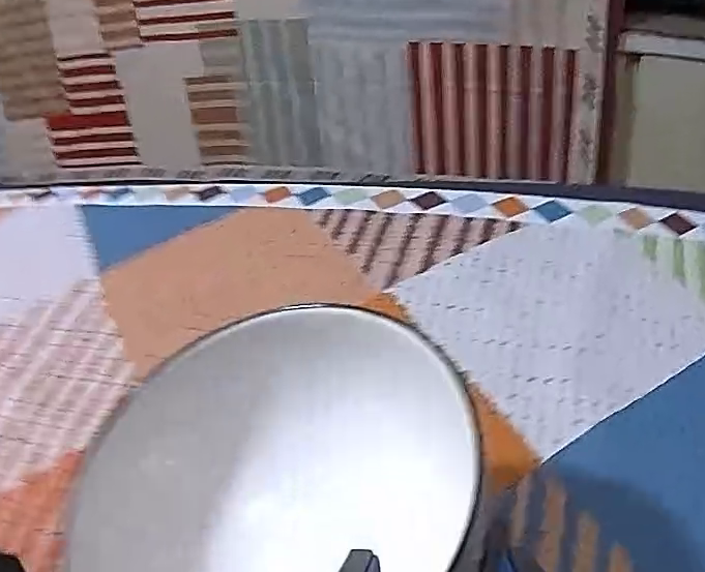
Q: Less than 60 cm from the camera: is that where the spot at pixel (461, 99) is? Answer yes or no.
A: no
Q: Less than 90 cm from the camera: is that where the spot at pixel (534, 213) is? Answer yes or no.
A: yes
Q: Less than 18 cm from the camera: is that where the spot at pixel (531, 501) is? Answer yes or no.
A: no
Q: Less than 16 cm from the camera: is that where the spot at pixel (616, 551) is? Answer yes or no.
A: no
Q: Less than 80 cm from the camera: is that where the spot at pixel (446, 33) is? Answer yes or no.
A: no
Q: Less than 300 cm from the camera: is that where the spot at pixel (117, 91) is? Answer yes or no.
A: yes
